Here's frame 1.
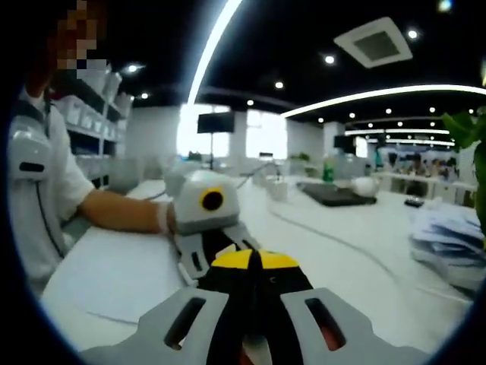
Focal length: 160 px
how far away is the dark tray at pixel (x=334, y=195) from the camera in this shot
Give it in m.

0.53m

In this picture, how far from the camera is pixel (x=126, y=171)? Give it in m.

1.94m

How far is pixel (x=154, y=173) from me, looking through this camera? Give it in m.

2.98m

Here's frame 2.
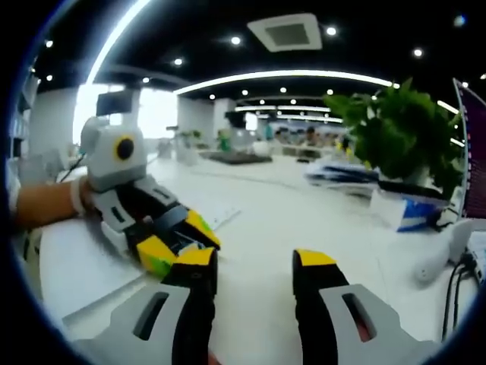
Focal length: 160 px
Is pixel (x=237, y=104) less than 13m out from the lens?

yes

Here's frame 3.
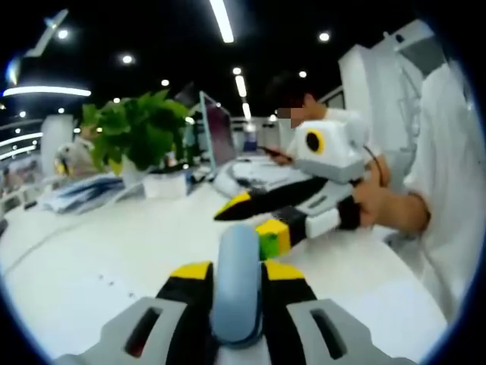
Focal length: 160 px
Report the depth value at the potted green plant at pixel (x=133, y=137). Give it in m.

0.26m

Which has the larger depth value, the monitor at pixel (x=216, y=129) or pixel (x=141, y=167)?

the monitor at pixel (x=216, y=129)

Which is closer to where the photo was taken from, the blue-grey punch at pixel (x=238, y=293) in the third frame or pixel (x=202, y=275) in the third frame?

the blue-grey punch at pixel (x=238, y=293) in the third frame

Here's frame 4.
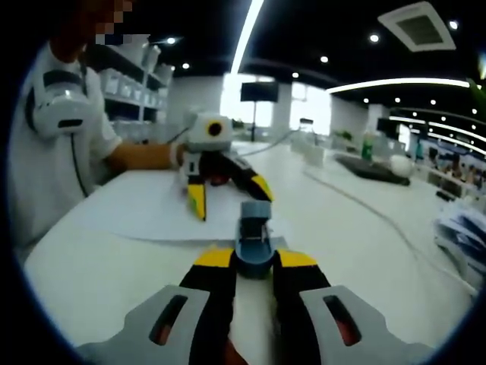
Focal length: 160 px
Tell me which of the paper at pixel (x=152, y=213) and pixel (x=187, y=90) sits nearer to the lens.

the paper at pixel (x=152, y=213)

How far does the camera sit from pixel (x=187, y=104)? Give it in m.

4.02m

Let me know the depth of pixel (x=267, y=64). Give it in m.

3.43m

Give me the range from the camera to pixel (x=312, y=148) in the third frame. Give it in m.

0.16m

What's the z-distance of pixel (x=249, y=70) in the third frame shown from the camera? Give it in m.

3.17m

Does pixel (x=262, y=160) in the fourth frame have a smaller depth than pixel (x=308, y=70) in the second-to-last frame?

yes

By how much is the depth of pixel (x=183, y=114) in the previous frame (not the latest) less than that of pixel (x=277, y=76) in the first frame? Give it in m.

2.85m

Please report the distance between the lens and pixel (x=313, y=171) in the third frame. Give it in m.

0.18m

